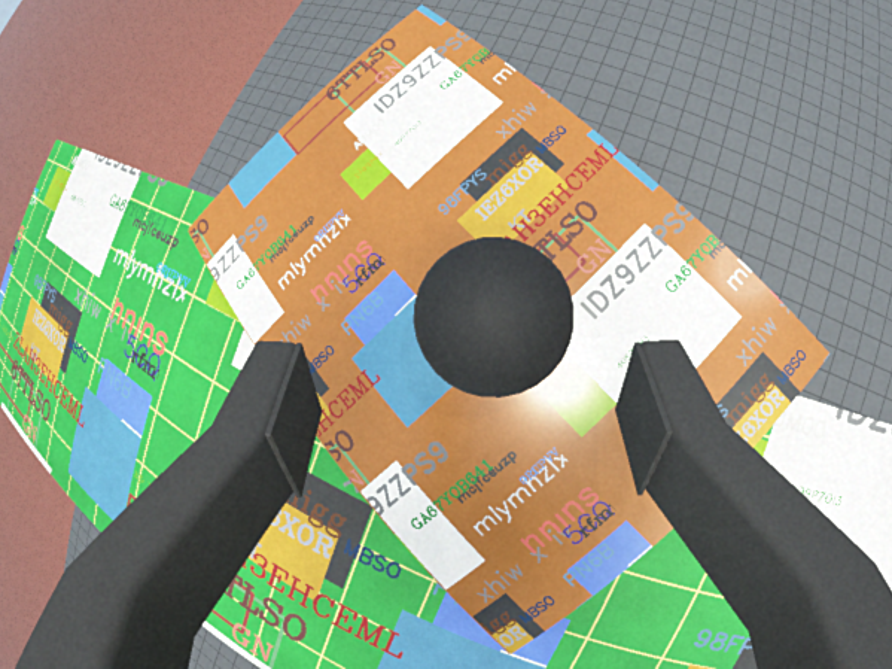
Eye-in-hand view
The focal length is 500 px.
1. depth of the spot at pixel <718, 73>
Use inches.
approx. 7.5 inches
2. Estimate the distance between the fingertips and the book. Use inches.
approx. 3.2 inches
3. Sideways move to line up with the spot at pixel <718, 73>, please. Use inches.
right by 4.3 inches
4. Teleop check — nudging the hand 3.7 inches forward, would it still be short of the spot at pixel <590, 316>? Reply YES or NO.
NO
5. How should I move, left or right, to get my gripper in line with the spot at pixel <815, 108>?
right
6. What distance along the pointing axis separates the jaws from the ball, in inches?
approx. 0.5 inches
